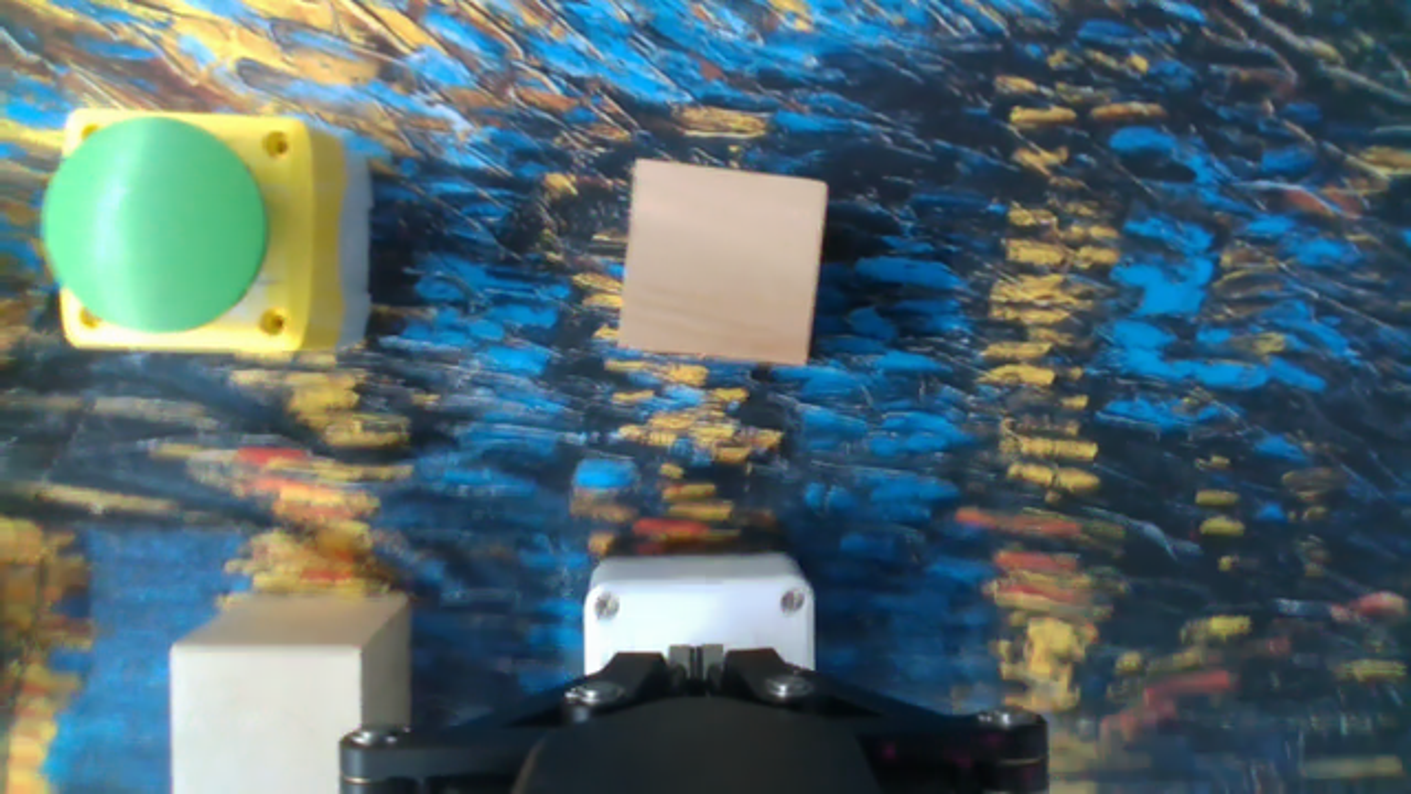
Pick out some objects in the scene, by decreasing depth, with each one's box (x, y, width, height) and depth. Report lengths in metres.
- wooden block: [170, 596, 240, 198]; 0.311 m
- wooden block: [620, 161, 207, 203]; 0.309 m
- green push button: [42, 117, 225, 216]; 0.275 m

